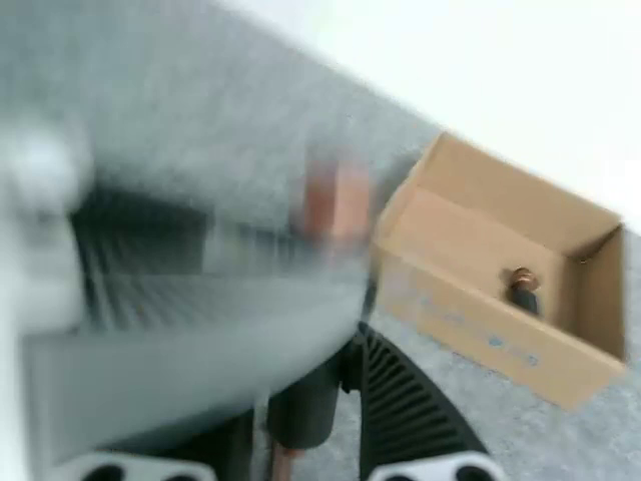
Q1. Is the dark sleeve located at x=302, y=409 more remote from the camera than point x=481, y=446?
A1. yes

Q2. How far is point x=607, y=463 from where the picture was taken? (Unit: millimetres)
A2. Point x=607, y=463 sits about 248mm away.

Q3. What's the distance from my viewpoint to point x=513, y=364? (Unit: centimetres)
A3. It's about 25.8cm away.

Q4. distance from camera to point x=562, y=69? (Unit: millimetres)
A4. Depth: 385mm.

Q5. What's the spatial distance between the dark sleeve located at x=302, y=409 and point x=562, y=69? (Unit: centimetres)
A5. Straight line: 38.6cm.

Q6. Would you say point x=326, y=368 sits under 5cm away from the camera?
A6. no

